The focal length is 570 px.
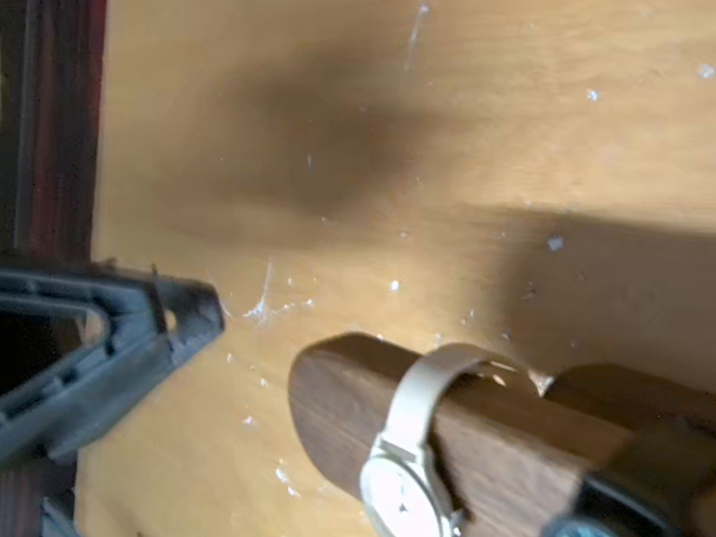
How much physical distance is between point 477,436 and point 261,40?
0.349 m

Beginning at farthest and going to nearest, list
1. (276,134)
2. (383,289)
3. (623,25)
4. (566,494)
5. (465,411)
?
(276,134), (383,289), (623,25), (465,411), (566,494)

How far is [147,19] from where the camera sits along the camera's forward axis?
58.3 cm

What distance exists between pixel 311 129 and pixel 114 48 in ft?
1.133

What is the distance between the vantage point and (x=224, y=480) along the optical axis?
44.2 cm

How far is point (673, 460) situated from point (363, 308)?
0.229 m

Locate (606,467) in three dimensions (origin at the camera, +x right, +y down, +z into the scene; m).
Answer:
(0.051, 0.039, 0.108)

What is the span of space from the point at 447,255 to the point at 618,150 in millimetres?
97

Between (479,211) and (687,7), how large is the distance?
114 mm

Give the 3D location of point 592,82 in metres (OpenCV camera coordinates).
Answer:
(0.091, -0.069, 0.215)

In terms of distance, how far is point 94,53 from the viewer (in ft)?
2.363

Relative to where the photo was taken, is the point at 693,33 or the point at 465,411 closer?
the point at 465,411

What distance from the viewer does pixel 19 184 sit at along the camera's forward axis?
701 millimetres

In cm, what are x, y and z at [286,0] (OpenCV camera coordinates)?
(-3.7, -15.4, 40.4)

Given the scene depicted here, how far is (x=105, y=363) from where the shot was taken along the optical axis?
18.9cm

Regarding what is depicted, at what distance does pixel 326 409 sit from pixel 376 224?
0.460 feet

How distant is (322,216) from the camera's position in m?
0.360

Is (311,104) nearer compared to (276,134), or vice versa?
(311,104)

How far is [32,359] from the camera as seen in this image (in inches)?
7.73

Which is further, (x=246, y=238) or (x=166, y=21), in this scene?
(x=166, y=21)

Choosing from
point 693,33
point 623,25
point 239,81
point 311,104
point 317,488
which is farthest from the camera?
point 239,81

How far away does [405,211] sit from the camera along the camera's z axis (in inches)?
11.86

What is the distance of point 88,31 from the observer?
72.2cm
